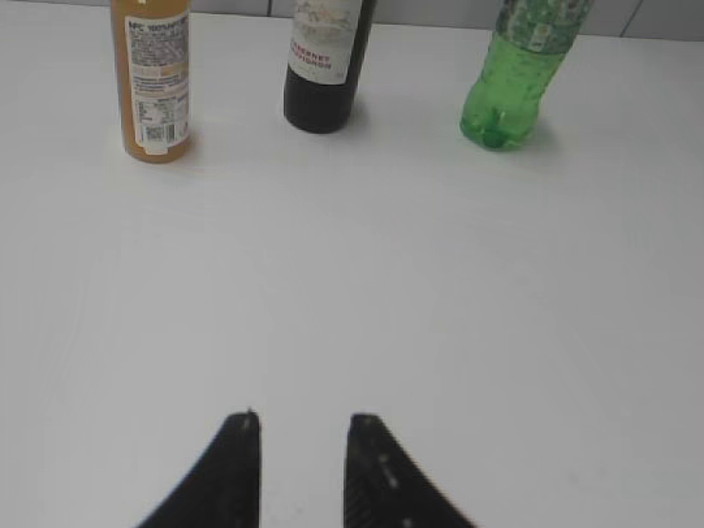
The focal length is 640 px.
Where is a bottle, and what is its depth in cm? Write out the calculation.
Position in the image: (535, 33)
Edges: (490, 51), (551, 80)
Apparent size = sqrt((551 - 490)**2 + (80 - 51)**2) = 68 px
Actual size ~ 5.2 cm
Distance = focal length * actual size / apparent size = 640 * 5.2 / 68 = 48.9 cm
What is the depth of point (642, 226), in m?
0.501
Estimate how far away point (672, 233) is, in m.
0.500
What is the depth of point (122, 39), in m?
0.407
